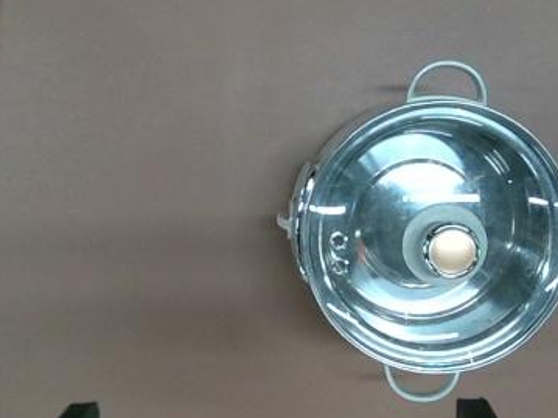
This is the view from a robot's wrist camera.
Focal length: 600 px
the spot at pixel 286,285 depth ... 663 millimetres
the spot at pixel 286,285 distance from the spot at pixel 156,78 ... 263 millimetres
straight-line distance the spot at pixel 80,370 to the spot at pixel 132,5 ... 403 millimetres
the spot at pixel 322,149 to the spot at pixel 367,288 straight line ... 152 millimetres
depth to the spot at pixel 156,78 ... 646 millimetres
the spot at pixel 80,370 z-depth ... 687 millimetres
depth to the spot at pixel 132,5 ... 639 millimetres
